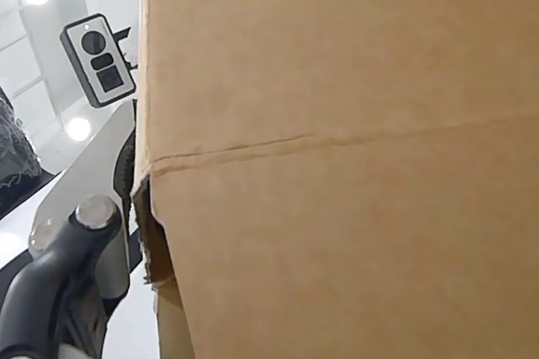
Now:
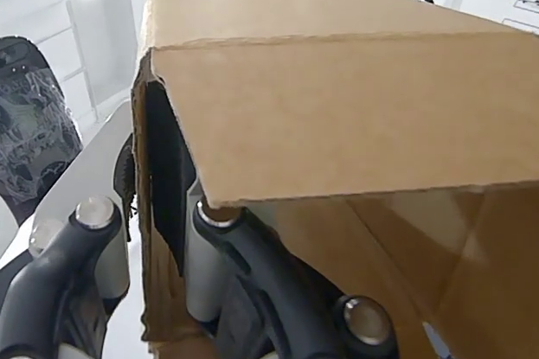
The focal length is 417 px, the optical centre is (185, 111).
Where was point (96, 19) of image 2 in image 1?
[52, 26]
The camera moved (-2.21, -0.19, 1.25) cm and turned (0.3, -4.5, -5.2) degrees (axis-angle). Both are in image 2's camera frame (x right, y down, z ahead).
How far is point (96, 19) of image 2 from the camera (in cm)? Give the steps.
In image 1: (52, 26)
Lens distortion: small
With the camera's turn undone = (52, 26) rotated by (-0.3, 4.5, 5.2) degrees = (95, 20)
Parallax in x = 95 - 96 = -1 px, too small to triangulate
Depth by eye ≈ 454.2 cm
